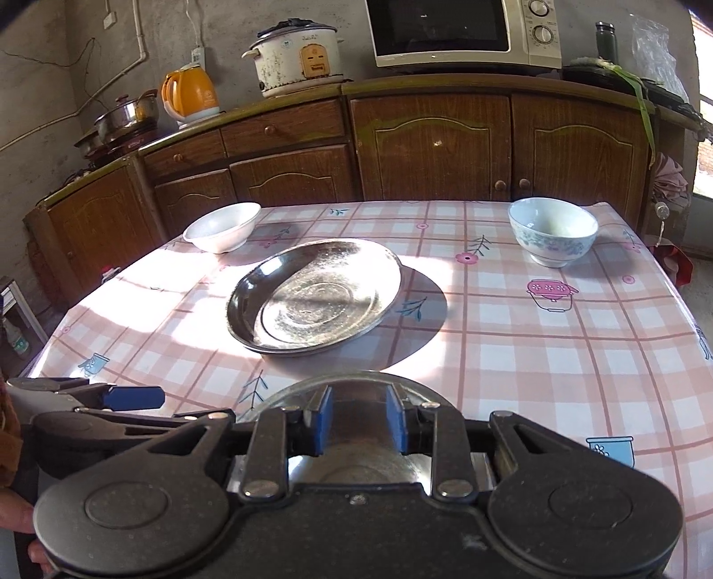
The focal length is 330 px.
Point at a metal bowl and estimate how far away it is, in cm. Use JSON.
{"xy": [313, 296], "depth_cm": 41.1}
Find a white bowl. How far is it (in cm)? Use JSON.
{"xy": [546, 236], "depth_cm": 34.0}
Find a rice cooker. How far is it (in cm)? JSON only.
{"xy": [295, 55], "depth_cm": 73.8}
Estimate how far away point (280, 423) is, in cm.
8.4
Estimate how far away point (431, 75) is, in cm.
58.1
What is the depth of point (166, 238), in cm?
112.4
